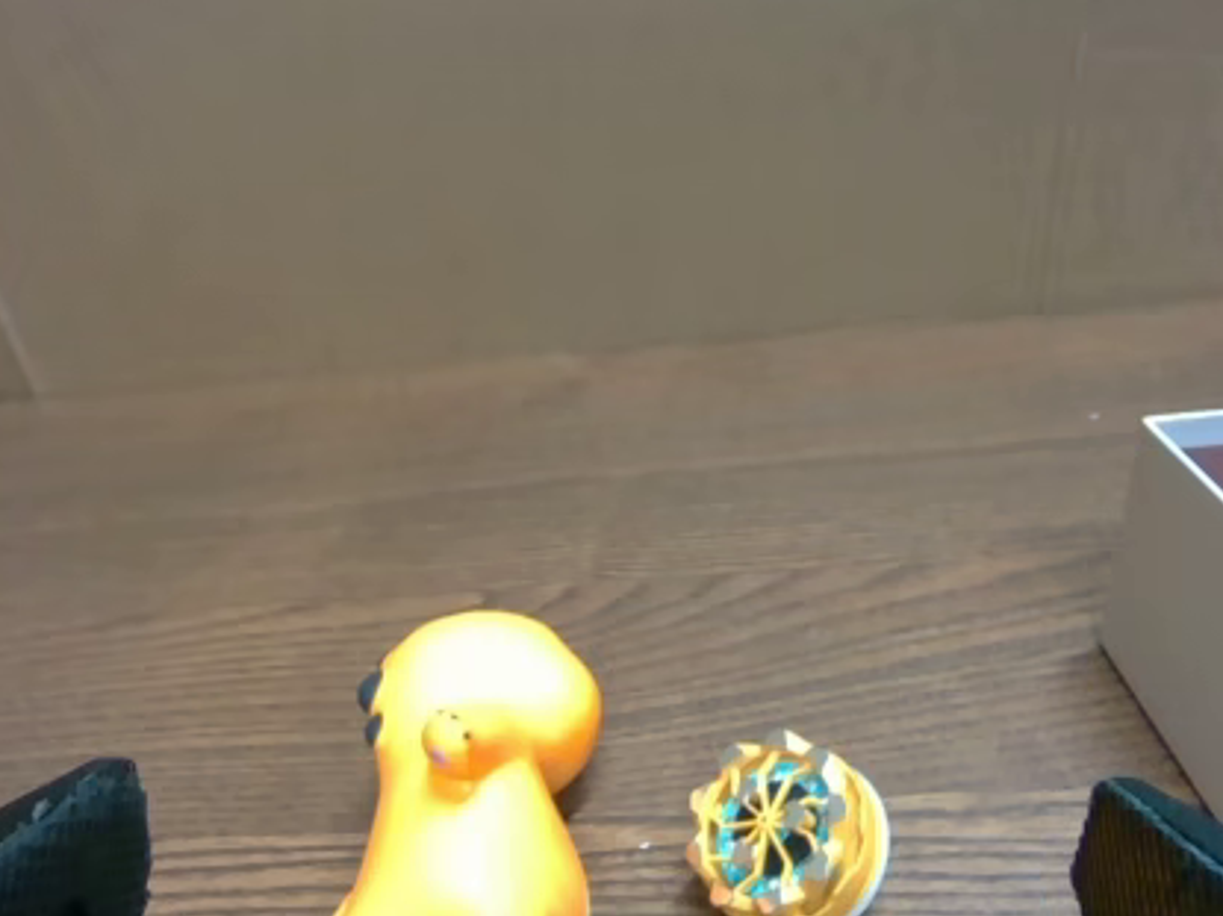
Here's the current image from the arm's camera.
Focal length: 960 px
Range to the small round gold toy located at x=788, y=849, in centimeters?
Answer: Looking through the camera, the small round gold toy located at x=788, y=849 is about 24.6 centimeters away.
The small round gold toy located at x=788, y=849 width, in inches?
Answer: The width across the small round gold toy located at x=788, y=849 works out to 2.0 inches.
